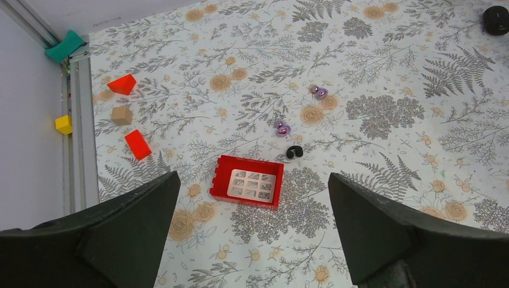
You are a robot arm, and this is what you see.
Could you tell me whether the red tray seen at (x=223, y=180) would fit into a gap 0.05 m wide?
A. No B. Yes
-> A
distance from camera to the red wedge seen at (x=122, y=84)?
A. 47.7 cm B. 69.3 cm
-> A
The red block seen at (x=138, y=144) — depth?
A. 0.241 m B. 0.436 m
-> B
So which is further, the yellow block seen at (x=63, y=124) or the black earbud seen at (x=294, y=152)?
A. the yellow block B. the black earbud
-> A
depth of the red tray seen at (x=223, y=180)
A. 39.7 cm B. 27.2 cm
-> A
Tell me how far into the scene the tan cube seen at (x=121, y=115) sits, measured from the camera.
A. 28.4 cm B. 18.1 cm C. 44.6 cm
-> C
